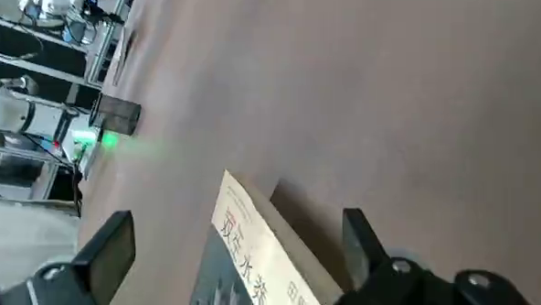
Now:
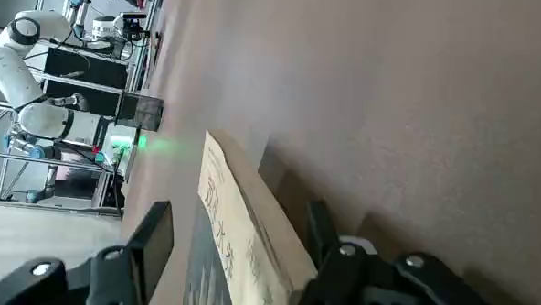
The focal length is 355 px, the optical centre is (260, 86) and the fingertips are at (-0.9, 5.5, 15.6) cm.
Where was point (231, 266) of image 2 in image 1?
[262, 295]
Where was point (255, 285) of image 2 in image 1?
out of view
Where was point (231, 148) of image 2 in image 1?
[255, 193]
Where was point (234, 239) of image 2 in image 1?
[266, 275]
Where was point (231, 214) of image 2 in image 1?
[261, 253]
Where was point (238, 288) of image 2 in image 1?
out of view
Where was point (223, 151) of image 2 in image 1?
[249, 195]
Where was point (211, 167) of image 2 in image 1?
[231, 204]
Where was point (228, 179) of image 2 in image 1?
[257, 222]
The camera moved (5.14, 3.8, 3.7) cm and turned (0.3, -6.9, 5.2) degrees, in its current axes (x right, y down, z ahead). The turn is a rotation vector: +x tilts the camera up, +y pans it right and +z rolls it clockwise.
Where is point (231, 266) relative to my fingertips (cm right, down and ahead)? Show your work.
In image 1: (262, 295)
Lens distortion: small
Corrected for the turn = (262, 295) rotated by (-0.3, 6.9, -5.2) degrees = (324, 297)
Parallax in x = 324 - 231 = 93 px
Pixels from centre = 324 - 260 = 64 px
Depth = (focal length × move right - pixels from centre × move ahead) / parallax = (355 × 5.14 - 64 × 3.7) / 93 = (1824.7 - 236.8) / 93 = 1587.9 / 93 = 17.1 cm
Right of the camera = (x - centre x) × depth / focal length = (231 - 260) × 17.1 / 355 = -1.4 cm
Down from the camera = (y - centre y) × depth / focal length = (266 - 86) × 17.1 / 355 = 8.7 cm
Offset = (right, down, depth) - fingertips = (-1.4, 8.7, 17.1) - (-0.9, 5.5, 15.6) = (-0.5, 3.2, 1.5) cm
Between the fingers? no
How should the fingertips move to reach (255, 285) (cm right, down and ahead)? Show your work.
In image 1: out of view, so can't triangulate
Estimated depth ≈ 12.9 cm
Right of the camera = (x - centre x) × depth / focal length = (255 - 260) × 12.9 / 355 = -0.2 cm
Down from the camera = (y - centre y) × depth / focal length = (285 - 86) × 12.9 / 355 = 7.2 cm
Offset = (right, down, depth) - fingertips = (-0.2, 7.2, 12.9) - (-0.9, 5.5, 15.6) = (0.7, 1.7, -2.7) cm
Between the fingers? maybe
